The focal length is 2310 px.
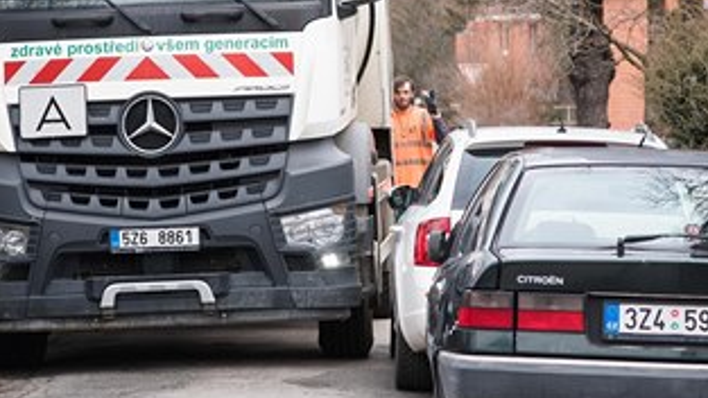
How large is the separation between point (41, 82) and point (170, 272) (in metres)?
1.51

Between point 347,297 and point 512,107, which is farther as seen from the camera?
point 512,107

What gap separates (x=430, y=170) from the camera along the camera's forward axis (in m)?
14.8

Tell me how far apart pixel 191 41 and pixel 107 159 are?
0.95 metres

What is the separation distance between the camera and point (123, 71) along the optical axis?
49.6ft

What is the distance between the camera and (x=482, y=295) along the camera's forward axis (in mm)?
9017

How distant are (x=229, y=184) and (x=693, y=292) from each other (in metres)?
6.68

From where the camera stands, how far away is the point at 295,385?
48.0ft

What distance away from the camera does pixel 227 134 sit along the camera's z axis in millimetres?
15256

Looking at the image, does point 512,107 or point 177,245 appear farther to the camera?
point 512,107

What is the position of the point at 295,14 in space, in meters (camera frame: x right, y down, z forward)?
(-0.39, -1.22, 15.30)

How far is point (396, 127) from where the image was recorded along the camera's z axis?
74.6 ft

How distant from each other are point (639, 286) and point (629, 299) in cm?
6

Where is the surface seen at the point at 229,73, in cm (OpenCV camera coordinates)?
(-82, -83, 1518)

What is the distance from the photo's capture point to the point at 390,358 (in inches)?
655

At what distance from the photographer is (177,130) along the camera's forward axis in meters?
15.1

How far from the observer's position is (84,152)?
15.2 metres

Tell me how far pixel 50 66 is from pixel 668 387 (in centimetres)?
724

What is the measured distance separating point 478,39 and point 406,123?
3287 centimetres

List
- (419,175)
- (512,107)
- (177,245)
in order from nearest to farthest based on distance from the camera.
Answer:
(177,245), (419,175), (512,107)

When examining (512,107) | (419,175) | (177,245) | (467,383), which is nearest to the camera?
(467,383)

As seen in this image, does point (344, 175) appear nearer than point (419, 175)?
Yes

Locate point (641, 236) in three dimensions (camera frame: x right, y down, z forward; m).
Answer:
(1.15, 0.15, 9.27)
